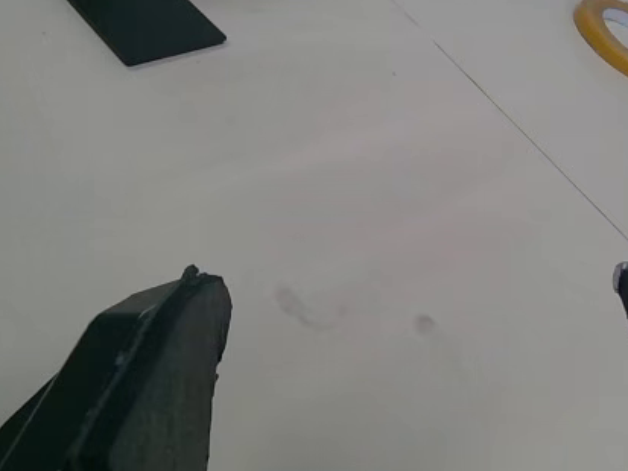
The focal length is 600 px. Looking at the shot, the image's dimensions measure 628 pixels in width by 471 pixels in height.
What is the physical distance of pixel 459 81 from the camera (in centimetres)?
33.4

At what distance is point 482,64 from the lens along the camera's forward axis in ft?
1.165

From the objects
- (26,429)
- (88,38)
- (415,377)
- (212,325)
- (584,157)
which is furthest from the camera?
(584,157)

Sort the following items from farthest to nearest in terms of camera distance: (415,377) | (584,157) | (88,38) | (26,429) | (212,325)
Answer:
1. (584,157)
2. (88,38)
3. (415,377)
4. (212,325)
5. (26,429)

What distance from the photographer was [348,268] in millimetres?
221

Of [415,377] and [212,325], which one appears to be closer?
[212,325]

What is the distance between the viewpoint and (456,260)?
241 millimetres

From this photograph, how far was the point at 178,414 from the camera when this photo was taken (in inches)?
2.95

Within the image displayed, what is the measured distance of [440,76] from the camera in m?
0.329

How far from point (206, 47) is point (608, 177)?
0.228 m

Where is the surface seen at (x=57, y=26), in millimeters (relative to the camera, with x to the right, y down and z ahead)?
(-107, -87, 253)

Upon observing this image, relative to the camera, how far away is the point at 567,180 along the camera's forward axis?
310 mm

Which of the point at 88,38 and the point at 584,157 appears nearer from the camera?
the point at 88,38

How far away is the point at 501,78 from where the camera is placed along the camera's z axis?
35.4 cm

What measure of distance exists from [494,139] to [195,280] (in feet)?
0.828

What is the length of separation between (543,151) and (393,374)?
182 mm

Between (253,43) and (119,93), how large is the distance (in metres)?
0.077

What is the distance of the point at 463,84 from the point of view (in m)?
0.333

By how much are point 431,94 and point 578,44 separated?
19.0 cm

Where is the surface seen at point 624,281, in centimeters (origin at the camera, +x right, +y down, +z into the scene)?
(5.2, 0.8, 9.6)

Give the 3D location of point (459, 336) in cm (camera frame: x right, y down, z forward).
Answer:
(5.3, 3.7, 21.5)

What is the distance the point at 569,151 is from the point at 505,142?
0.151 ft

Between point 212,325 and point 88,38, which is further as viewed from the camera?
point 88,38
